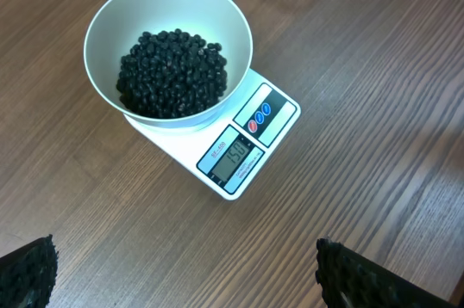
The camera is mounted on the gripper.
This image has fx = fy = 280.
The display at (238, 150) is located twenty-five centimetres from the end effector's fingertips.
